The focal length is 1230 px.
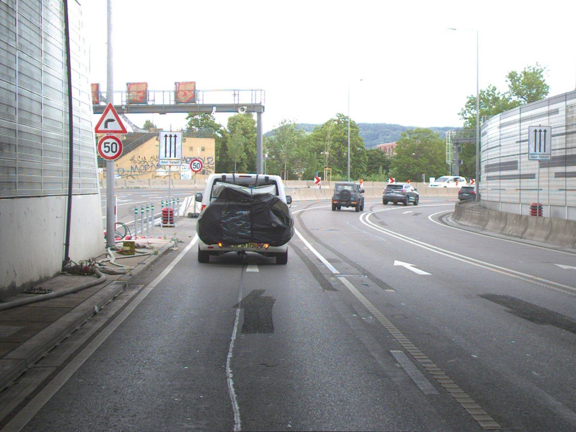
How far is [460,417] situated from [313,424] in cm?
109

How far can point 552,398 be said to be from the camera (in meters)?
9.34

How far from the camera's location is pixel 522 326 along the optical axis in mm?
14214

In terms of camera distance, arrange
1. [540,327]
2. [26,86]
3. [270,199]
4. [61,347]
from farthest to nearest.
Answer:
[270,199] > [26,86] > [540,327] > [61,347]

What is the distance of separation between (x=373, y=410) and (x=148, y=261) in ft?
50.7

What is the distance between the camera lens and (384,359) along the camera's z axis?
1132 cm

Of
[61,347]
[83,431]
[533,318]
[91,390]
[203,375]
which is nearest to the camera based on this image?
[83,431]

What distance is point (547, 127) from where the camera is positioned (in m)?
44.7

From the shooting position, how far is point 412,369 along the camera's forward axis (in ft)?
35.2

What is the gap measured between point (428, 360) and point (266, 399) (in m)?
2.50

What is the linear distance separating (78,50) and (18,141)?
17.5ft

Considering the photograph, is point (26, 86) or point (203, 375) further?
point (26, 86)

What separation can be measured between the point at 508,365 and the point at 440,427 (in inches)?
120

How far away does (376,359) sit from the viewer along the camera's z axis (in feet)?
37.0

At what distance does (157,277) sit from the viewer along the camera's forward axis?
2082cm

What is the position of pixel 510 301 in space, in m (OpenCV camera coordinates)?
(3.18, 1.22, 17.59)

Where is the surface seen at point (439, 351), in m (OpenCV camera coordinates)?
(1.47, 1.30, 11.92)

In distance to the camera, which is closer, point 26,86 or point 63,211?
point 26,86

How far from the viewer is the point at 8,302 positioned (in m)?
15.5

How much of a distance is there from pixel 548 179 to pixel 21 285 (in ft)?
113

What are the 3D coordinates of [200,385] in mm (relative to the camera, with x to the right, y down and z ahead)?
(-692, 1326, 9758)

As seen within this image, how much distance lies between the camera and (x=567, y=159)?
44.9 m

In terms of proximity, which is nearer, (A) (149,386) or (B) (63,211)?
(A) (149,386)
